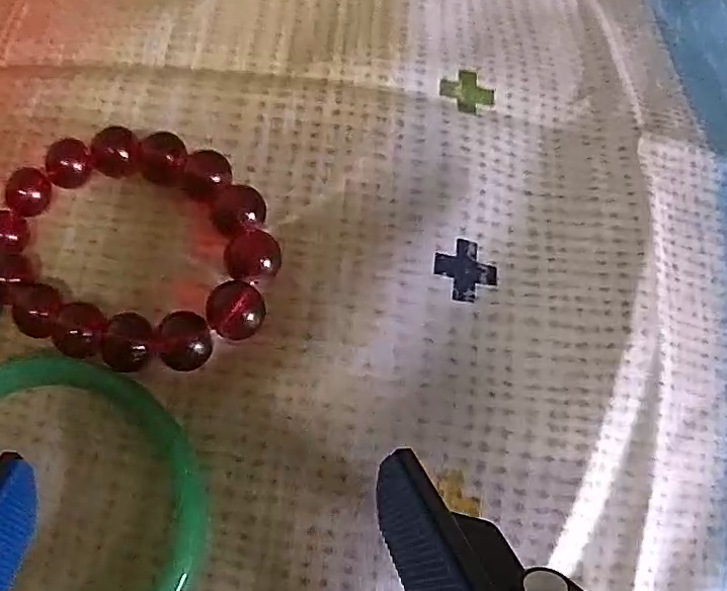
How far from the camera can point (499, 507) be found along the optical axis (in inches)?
5.12

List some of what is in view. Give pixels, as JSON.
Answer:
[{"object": "red bracelet", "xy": [248, 252]}, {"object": "green bangle", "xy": [116, 389]}]

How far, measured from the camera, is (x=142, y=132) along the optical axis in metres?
0.158

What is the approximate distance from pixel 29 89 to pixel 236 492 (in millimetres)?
133

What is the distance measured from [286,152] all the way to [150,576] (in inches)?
4.29

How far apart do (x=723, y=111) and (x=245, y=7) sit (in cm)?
17.2

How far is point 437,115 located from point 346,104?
2.6 cm

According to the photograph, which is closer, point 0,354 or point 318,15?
point 0,354

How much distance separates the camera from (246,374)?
13.6cm

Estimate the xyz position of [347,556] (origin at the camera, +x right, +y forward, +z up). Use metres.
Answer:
(-0.001, 0.122, -0.054)

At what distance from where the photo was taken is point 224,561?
119 millimetres

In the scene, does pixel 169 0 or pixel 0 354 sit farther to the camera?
pixel 169 0

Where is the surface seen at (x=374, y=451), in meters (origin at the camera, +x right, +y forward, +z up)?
(0.003, 0.132, -0.033)

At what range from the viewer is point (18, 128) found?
0.509ft

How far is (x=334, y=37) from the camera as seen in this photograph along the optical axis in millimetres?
179

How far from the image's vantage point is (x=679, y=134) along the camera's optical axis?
0.182 meters

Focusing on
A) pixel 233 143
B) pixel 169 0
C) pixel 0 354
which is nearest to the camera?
pixel 0 354

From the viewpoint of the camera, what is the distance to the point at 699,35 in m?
0.212
